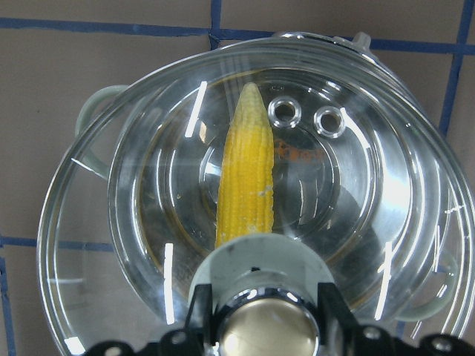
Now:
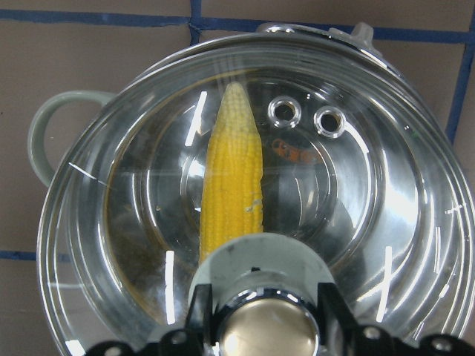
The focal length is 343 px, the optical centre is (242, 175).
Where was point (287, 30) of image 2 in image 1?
[298, 37]
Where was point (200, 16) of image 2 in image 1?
[219, 28]
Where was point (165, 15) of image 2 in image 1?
[189, 27]
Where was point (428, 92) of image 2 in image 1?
[422, 96]
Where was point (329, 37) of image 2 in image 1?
[334, 42]
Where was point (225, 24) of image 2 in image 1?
[242, 34]
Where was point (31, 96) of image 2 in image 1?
[66, 96]
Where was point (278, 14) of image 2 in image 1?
[288, 26]
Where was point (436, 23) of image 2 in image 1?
[428, 35]
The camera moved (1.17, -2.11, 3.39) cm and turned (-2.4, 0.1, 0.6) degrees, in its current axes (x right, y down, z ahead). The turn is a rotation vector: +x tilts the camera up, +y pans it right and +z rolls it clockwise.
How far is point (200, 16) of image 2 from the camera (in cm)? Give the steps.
Match in image 1: (219, 28)
Lens distortion: small
Without the rotation = (219, 28) rotated by (2.4, -0.1, -0.6) degrees = (216, 11)
Parallax in x = 216 − 200 = 16 px
Pixels from centre = 216 − 242 = -26 px
Depth = (focal length × move right − pixels from centre × move ahead) / parallax = (343 × 1.17 − (-26) × 3.39) / 16 = (401.31 − (-88.14)) / 16 = 489.45 / 16 = 30.6 cm
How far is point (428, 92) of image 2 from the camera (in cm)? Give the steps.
Match in image 1: (422, 96)
Lens distortion: small
Without the rotation = (422, 96) rotated by (2.4, -0.1, -0.6) degrees = (422, 79)
Parallax in y = 79 − 92 = -13 px
Pixels from centre = 79 − 175 = -96 px
Depth = (focal length × move down − pixels from centre × move ahead) / parallax = (343 × (-2.11) − (-96) × 3.39) / (-13) = (-723.73 − (-325.44)) / (-13) = -398.29 / (-13) = 30.6 cm
